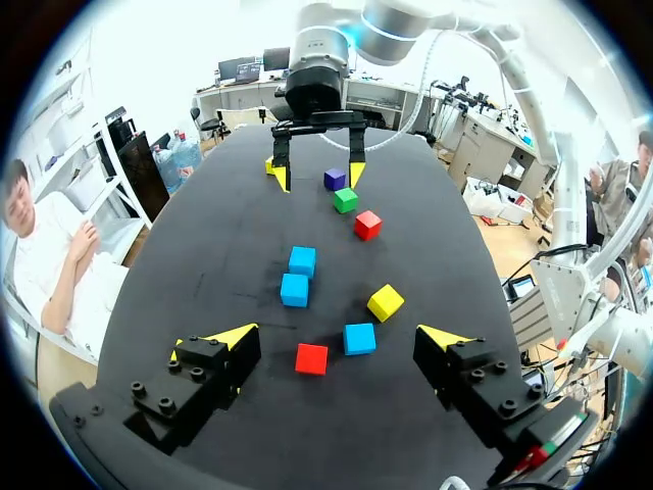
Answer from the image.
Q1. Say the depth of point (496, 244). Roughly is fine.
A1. I'd estimate 57 in.

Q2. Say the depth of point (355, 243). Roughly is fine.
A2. I'd estimate 13 in.

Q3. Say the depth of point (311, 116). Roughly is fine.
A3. I'd estimate 10 in.

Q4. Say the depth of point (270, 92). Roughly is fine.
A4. I'd estimate 91 in.

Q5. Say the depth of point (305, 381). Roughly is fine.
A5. I'd estimate 8 in.

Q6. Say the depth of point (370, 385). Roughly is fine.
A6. I'd estimate 8 in.

